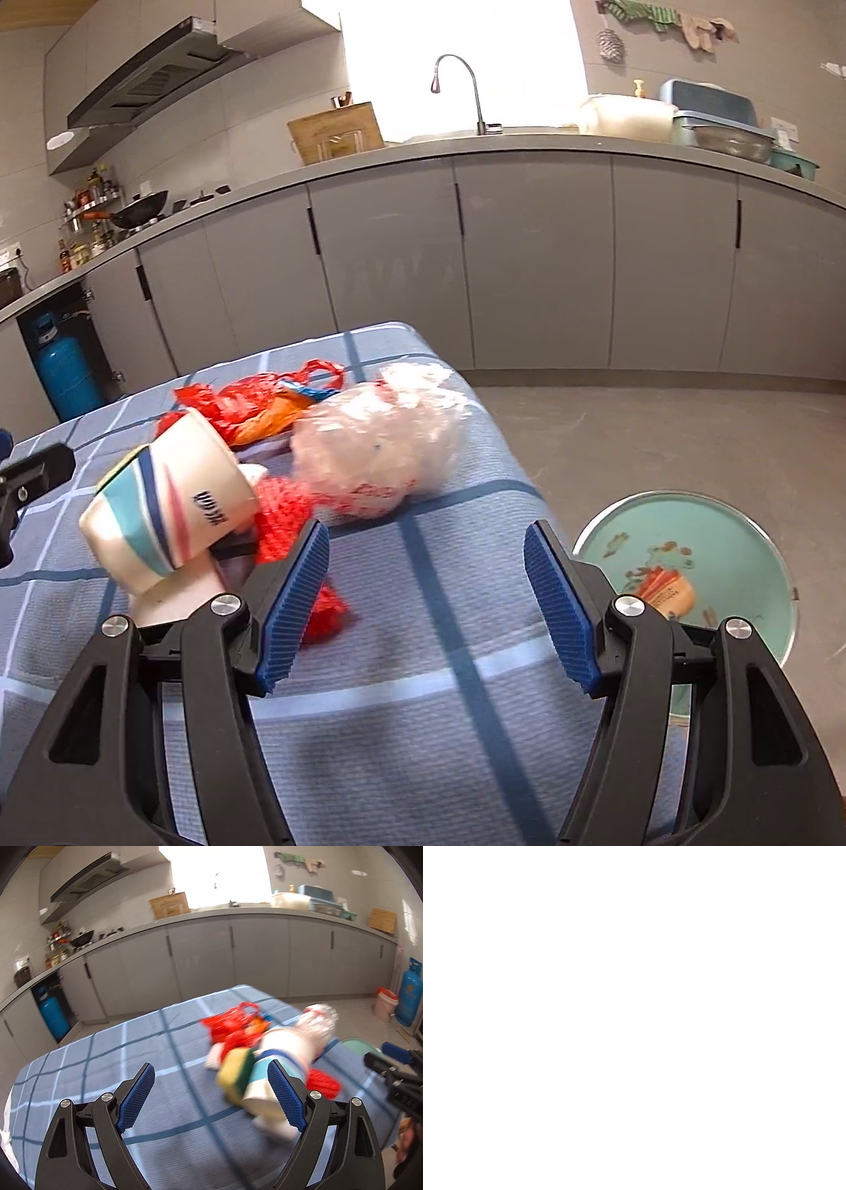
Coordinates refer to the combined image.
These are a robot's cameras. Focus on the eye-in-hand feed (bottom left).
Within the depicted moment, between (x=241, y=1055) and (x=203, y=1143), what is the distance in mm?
116

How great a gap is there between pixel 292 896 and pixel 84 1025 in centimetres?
233.3

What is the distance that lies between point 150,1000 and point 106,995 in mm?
451

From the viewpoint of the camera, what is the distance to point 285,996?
1.224 metres

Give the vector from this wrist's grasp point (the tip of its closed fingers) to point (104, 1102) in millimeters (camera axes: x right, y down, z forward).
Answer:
(-52, 6, -69)

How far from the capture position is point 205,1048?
11.39 inches

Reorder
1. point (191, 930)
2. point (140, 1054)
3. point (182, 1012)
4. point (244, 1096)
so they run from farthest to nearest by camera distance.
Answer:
1. point (191, 930)
2. point (182, 1012)
3. point (140, 1054)
4. point (244, 1096)

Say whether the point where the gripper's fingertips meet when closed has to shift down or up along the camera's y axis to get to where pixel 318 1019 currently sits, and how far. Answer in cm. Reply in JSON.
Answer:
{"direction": "up", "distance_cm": 3.5}

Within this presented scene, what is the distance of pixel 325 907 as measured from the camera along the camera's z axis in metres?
0.824

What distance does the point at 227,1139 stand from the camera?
154 millimetres

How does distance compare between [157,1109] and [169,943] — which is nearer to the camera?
[157,1109]

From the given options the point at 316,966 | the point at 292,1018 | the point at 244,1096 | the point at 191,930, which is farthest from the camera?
the point at 316,966

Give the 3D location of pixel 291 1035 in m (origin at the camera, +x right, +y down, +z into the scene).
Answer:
(0.090, 0.017, 0.163)

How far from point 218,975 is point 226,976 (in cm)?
6.0

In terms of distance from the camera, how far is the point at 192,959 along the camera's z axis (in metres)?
1.089

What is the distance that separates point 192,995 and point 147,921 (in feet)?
3.195

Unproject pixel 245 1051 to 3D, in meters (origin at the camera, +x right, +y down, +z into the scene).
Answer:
(0.041, 0.035, 0.178)

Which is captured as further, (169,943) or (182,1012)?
(169,943)

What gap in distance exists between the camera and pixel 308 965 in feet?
3.457

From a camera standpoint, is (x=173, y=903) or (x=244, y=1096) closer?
(x=244, y=1096)

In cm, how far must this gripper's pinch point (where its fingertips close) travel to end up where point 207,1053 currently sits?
15.1

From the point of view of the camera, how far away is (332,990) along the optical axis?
1.149 m

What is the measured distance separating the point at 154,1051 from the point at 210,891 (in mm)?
1594

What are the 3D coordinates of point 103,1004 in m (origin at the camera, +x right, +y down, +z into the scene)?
(-0.996, -0.136, 1.308)

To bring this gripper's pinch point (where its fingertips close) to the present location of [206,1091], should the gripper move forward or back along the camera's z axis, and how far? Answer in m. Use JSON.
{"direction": "forward", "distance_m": 0.086}

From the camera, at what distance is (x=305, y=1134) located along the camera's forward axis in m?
0.045

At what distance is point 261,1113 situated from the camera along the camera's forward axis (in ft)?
0.464
